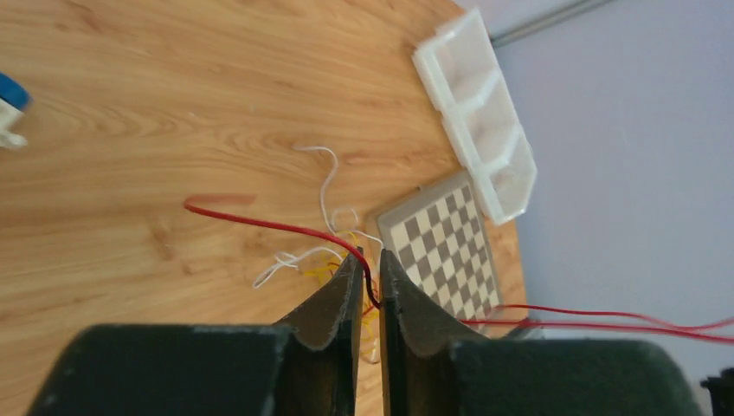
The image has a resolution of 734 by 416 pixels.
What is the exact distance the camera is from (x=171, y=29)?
1.087 feet

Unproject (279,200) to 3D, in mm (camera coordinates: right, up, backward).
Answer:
(-100, 11, -397)

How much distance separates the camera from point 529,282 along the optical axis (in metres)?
0.967

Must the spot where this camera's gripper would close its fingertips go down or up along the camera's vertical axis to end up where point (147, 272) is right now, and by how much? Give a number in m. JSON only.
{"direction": "down", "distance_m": 0.031}

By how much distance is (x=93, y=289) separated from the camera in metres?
0.268

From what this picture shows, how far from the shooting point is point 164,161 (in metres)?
0.315

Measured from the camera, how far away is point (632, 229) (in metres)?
0.814

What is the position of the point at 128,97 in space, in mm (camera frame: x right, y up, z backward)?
(-198, 92, -300)

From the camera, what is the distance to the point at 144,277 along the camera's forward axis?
0.963 ft

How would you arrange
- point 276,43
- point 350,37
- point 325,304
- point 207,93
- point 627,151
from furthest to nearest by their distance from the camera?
1. point 627,151
2. point 350,37
3. point 276,43
4. point 207,93
5. point 325,304

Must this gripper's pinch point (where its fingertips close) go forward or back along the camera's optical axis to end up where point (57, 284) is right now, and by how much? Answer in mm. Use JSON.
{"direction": "forward", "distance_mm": 104}

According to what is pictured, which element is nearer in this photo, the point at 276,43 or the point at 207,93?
the point at 207,93

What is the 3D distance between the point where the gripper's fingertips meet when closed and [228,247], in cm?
24.1

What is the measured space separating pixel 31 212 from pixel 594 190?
37.62 inches

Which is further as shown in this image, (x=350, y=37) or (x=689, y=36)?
(x=689, y=36)

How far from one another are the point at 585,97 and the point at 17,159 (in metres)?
0.968

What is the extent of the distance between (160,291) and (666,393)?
338 mm

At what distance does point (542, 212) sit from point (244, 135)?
787mm

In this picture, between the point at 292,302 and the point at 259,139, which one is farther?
the point at 259,139

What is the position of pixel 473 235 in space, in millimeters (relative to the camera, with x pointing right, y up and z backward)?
(179, -43, -671)

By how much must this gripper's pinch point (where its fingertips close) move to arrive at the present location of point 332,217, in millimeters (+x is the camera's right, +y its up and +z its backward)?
(-48, 9, -303)

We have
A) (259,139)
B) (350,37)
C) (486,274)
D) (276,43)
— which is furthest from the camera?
(486,274)

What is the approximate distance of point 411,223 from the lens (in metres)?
0.530

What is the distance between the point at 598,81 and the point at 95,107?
92.7 cm

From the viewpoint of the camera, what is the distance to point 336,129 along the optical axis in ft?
1.557

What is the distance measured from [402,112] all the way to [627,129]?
1.802 feet

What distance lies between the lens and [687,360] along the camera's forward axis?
33 mm
